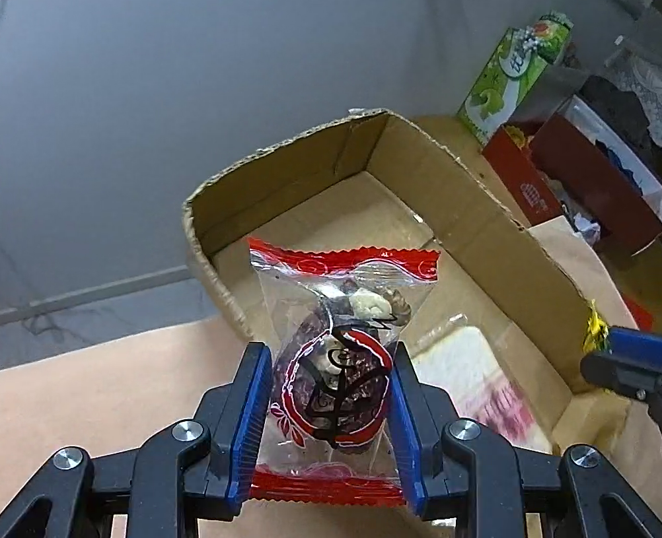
Determine whether pixel [90, 185] or pixel [78, 274] is closer to the camera.
Pixel [90, 185].
So how far away from us is pixel [242, 39] in this picture?
Approximately 46.3cm.
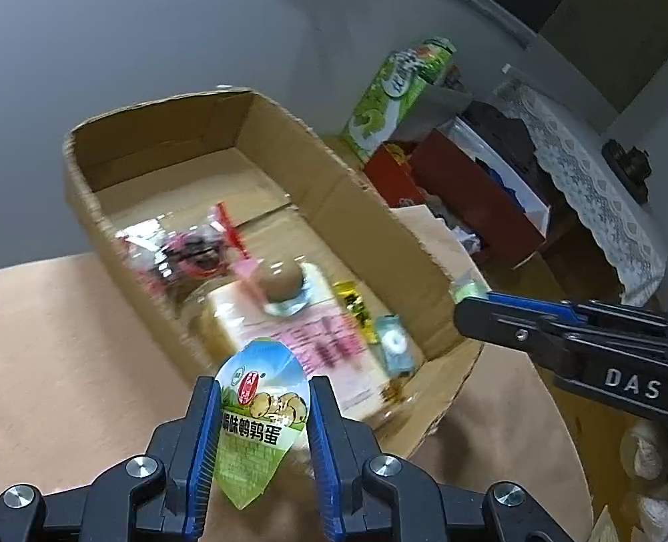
Determine whether pixel [163, 518] or pixel [110, 361] is closer to the camera.
Pixel [163, 518].
So how far away from us is pixel [165, 77] in this picture?
Approximately 54.3cm.
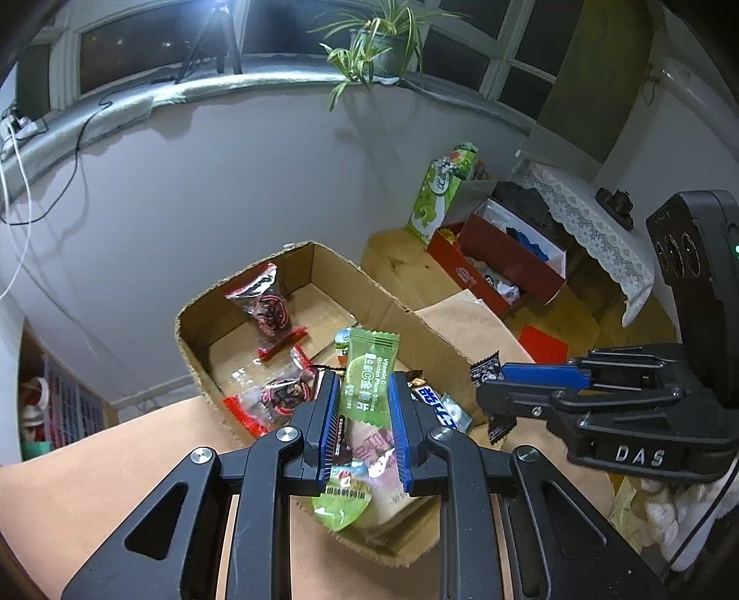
Determine whether pixel [563, 431] or pixel [373, 453] is closer to the camera.
Pixel [563, 431].
So how far away from us is pixel [398, 411] in this picture?
Approximately 9.4cm.
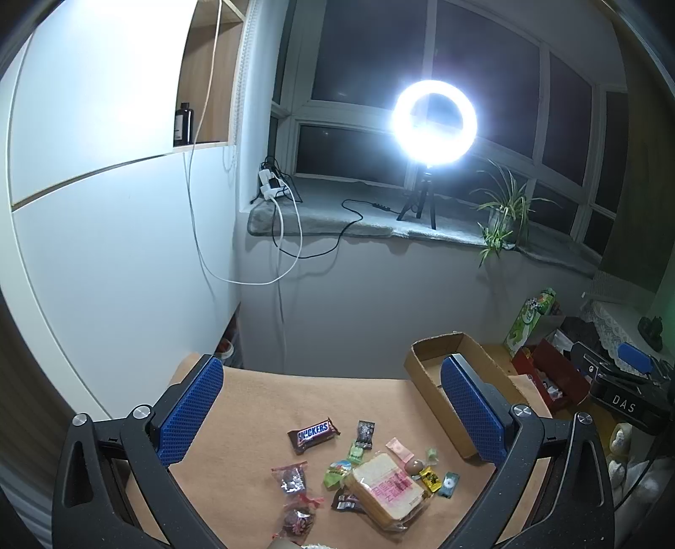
Determine whether pixel [157, 350] or pixel [411, 124] is closer to the camera.
Pixel [157, 350].
So how far away from us is pixel [299, 263] in this picture?
Approximately 79.5cm.
